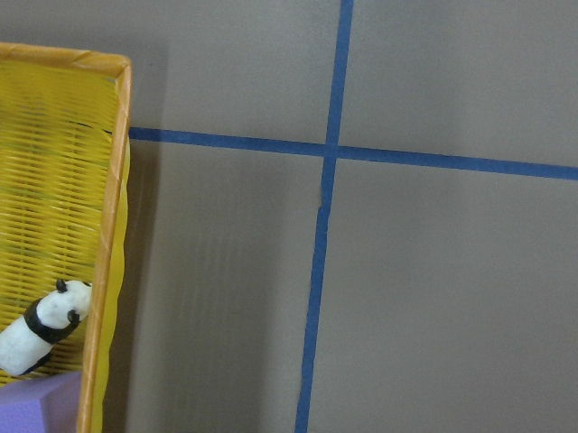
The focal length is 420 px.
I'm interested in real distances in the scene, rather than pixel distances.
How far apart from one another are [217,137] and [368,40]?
0.143 m

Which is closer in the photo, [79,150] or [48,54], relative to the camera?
[48,54]

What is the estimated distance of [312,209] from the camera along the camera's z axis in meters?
0.334

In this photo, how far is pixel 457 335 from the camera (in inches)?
12.90

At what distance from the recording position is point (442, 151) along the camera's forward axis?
0.327 m

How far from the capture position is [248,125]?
0.337 metres

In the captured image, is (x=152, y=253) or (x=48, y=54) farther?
(x=152, y=253)

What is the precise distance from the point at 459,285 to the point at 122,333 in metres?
0.274

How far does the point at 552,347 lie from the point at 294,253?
21.3 cm

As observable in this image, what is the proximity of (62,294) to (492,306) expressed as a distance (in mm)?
321

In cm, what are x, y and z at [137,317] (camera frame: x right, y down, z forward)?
(-12.5, 8.5, 34.3)

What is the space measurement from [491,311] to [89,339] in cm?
29.3

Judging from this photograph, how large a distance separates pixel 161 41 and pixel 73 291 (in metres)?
0.207

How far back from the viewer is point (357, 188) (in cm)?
33.2

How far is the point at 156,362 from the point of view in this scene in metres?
0.342

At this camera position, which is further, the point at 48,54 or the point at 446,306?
the point at 446,306

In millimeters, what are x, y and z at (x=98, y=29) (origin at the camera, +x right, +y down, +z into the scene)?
(-158, -154, 345)

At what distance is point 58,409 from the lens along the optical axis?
0.298m

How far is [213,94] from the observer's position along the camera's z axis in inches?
13.31

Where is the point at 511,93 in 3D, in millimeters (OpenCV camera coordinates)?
(172, -95, 323)

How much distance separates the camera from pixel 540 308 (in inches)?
12.73
